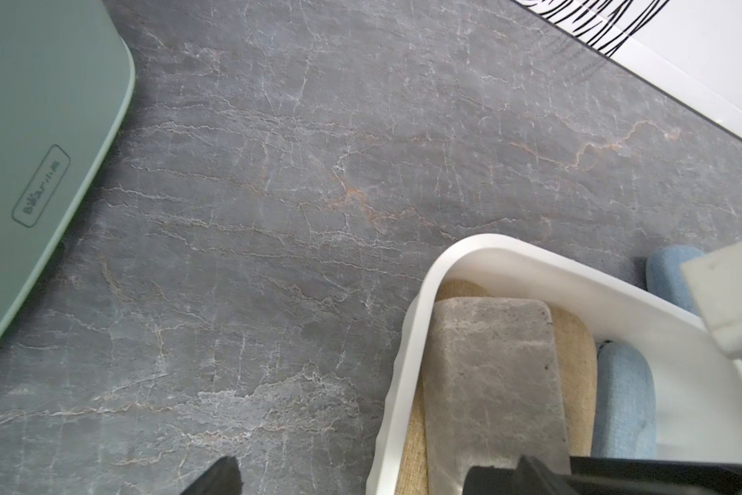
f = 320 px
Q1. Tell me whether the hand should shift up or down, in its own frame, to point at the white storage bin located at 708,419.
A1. down

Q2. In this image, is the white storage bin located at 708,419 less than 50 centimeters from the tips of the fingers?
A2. yes

